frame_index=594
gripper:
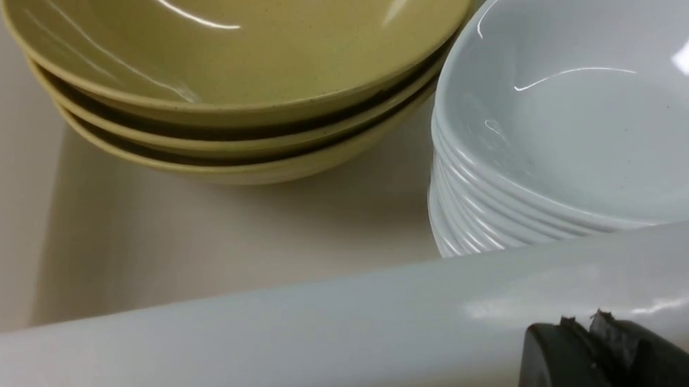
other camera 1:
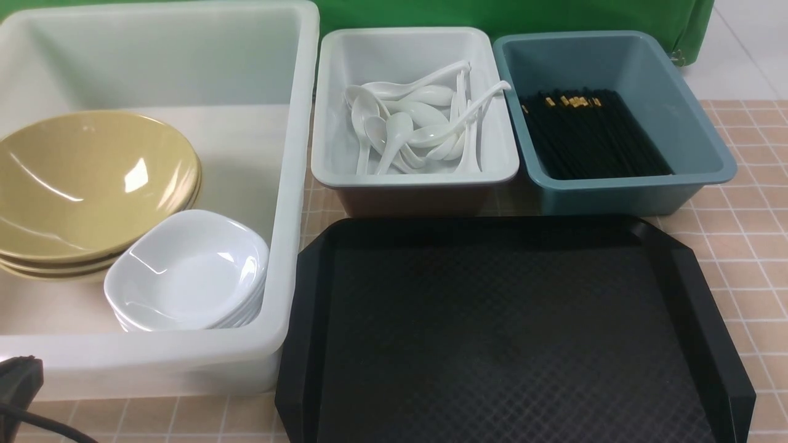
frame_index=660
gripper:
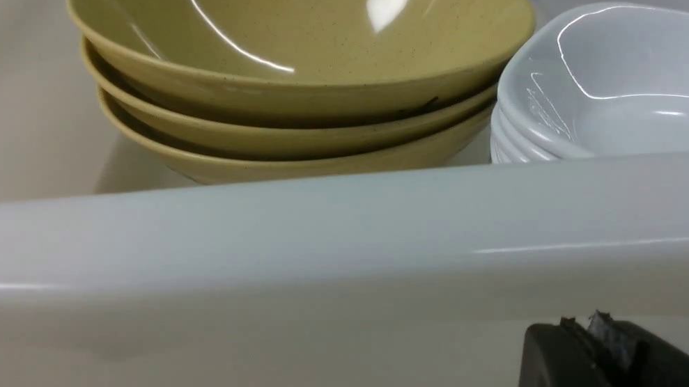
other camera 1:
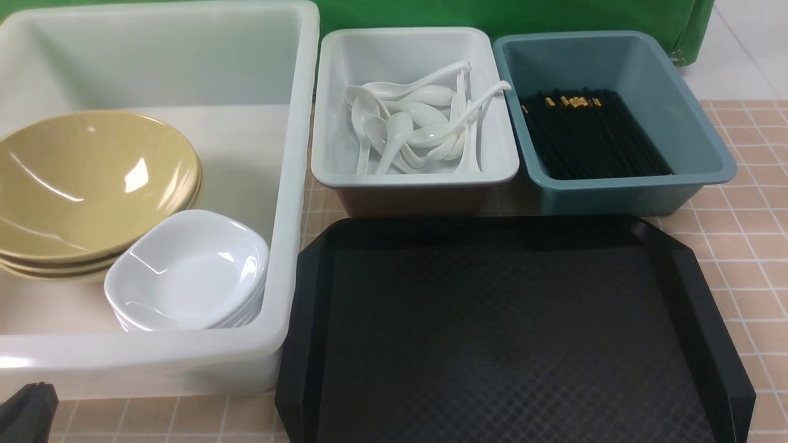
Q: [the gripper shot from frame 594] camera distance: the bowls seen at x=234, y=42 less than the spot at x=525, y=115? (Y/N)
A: N
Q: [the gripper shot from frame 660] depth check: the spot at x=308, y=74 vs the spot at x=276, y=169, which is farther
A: The spot at x=308, y=74 is more distant.
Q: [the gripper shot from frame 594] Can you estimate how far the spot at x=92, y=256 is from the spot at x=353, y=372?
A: Best guess: 24.8 centimetres.
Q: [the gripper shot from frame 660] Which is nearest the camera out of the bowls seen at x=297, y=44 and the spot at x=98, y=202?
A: The spot at x=98, y=202.
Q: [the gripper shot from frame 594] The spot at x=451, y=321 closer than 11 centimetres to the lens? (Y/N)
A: N
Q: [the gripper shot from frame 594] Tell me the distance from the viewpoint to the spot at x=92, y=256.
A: About 34.6 centimetres from the camera.
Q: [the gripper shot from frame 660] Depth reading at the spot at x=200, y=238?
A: Roughly 11.9 centimetres from the viewpoint.
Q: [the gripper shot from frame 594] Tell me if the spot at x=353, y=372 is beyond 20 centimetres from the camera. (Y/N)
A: N
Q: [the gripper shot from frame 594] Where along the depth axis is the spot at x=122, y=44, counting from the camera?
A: It's roughly 34.5 centimetres from the lens.
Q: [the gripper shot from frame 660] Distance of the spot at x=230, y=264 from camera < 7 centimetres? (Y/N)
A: N
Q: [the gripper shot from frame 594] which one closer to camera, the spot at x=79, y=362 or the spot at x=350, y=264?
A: Going with the spot at x=79, y=362.
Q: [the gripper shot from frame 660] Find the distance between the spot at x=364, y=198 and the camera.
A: Estimated at 12.5 centimetres.
